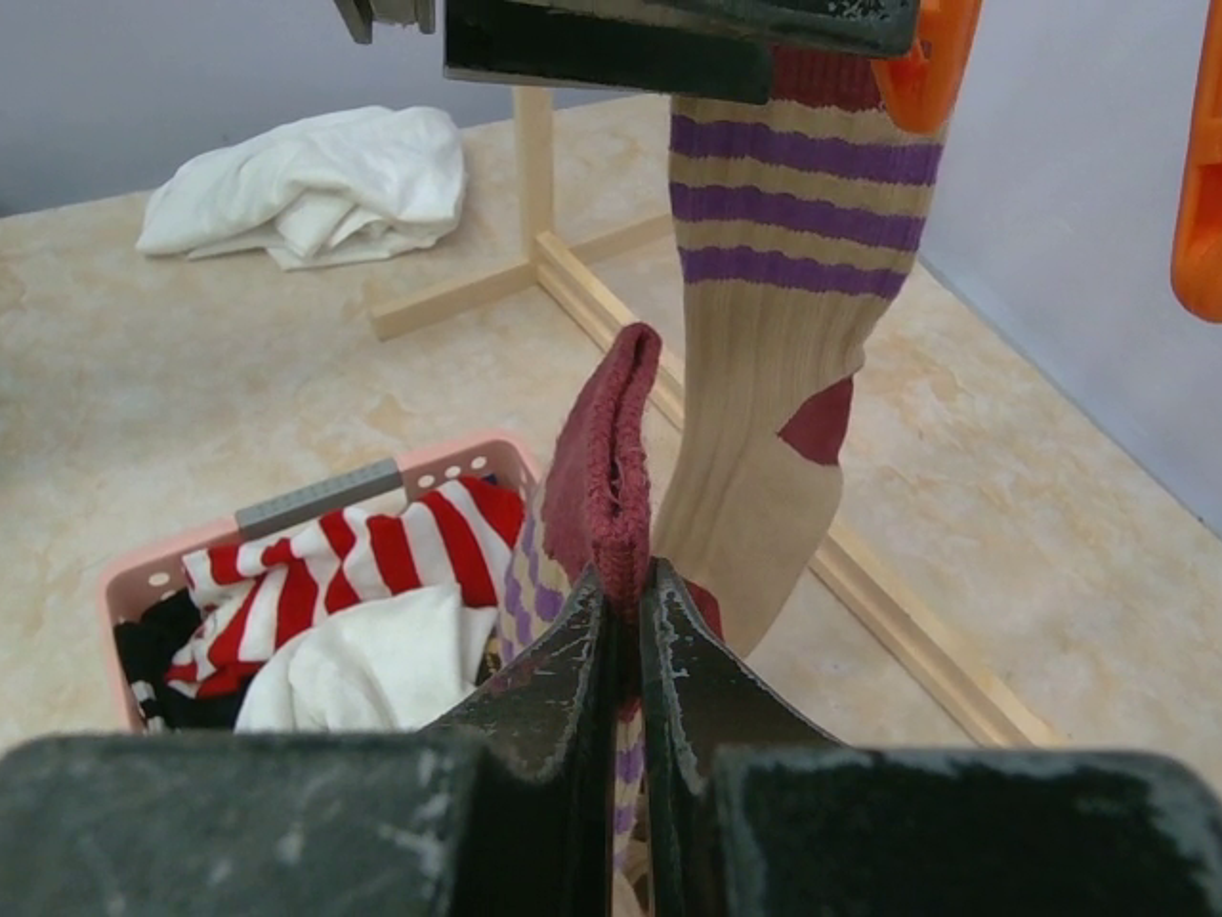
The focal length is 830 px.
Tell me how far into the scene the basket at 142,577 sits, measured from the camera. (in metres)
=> It's roughly 0.381 metres from the lens.
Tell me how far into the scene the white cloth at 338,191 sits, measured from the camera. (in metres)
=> It's roughly 0.614 metres from the lens.
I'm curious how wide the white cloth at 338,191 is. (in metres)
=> I'd put it at 0.112 metres.
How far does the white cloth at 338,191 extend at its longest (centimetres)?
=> 24.6 centimetres, roughly.
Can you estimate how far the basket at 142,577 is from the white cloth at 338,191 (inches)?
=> Roughly 13.6 inches in a straight line.
